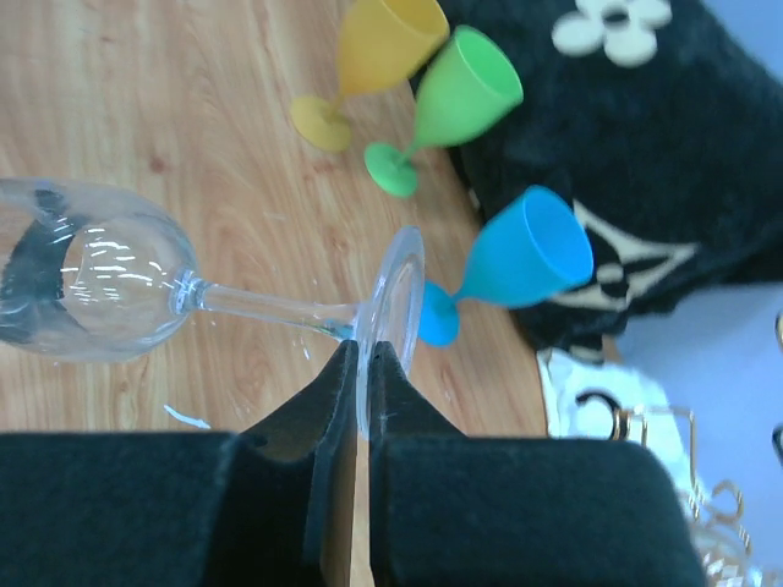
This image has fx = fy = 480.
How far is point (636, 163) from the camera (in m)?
0.454
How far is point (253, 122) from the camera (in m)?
0.470
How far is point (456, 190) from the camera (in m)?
0.623
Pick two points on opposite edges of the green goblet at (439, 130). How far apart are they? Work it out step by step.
Actual span ≈ 18.4 cm
Opposite edges: (392, 193), (500, 49)
Span in the image = √((500 - 392)² + (193 - 49)²) = 180 px
